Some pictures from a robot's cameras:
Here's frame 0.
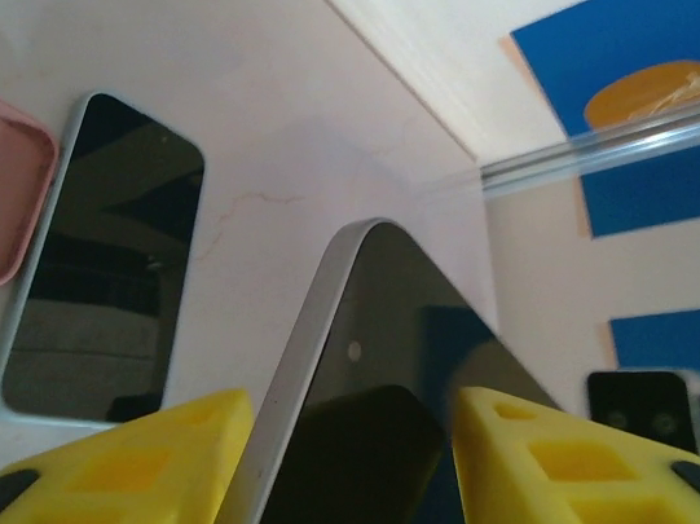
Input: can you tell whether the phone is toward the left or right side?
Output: left
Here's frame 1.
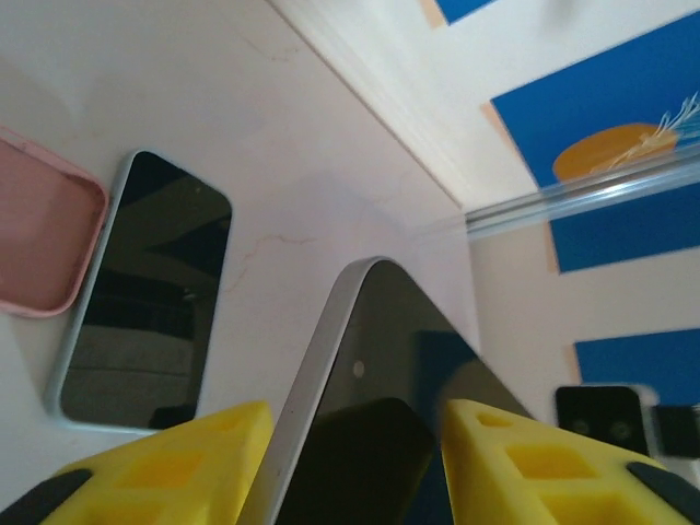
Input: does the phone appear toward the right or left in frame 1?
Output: left
